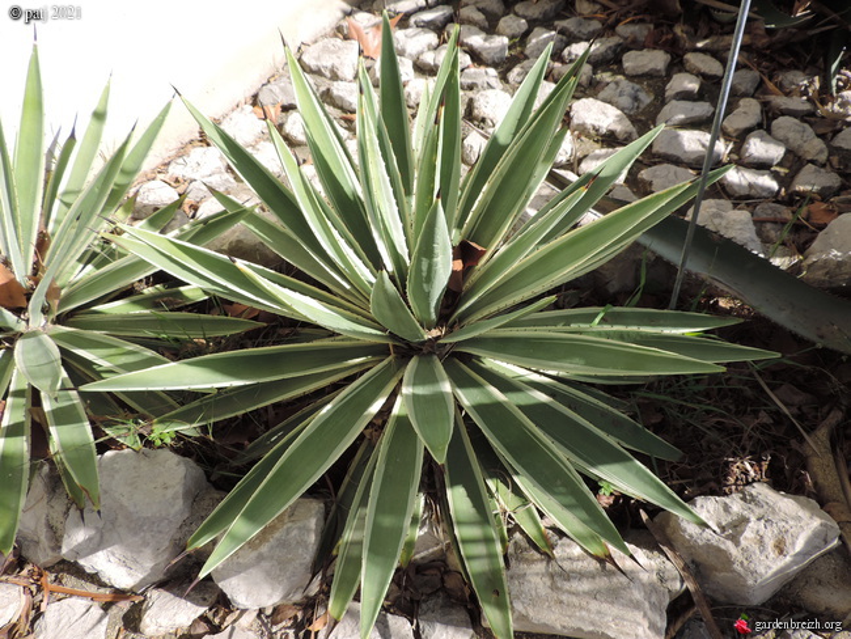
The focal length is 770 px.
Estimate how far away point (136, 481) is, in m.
0.956
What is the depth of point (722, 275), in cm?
101.5
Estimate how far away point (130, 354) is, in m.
0.952
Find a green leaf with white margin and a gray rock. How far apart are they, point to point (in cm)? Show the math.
Green leaf with white margin: pixel (245, 365), depth: about 84.2 cm
Gray rock: pixel (750, 542), depth: about 90.2 cm
Gap across the image: about 61.2 cm
Depth gap = 90.2 - 84.2 = 6.0 cm
Distance = sqrt(gap across the image^2 + depth gap^2) = sqrt(61.2^2 + 6.0^2) = 61.5 cm
